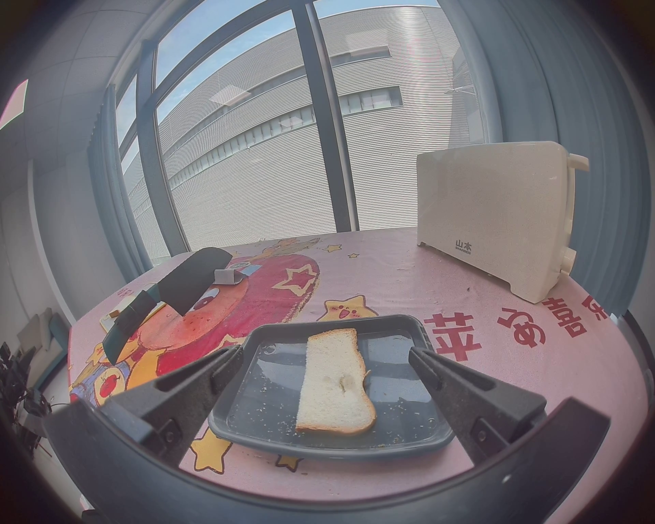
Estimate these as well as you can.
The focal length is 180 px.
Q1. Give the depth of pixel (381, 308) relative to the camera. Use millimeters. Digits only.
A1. 232

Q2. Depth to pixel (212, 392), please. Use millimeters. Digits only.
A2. 62

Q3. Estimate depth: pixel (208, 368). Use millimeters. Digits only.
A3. 64

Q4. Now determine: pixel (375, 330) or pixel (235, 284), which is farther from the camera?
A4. pixel (235, 284)

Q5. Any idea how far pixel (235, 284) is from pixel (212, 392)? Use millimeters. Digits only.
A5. 350

